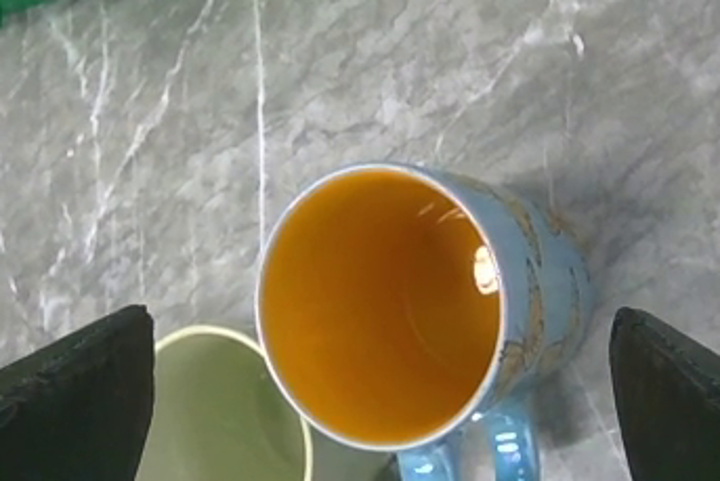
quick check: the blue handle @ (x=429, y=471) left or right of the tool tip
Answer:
Right
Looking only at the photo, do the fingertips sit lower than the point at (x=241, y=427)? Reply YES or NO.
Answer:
NO
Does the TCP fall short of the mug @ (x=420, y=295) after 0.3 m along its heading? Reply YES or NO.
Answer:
NO
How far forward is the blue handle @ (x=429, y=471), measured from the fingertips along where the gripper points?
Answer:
0.9 in
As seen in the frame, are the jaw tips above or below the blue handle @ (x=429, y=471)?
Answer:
Above
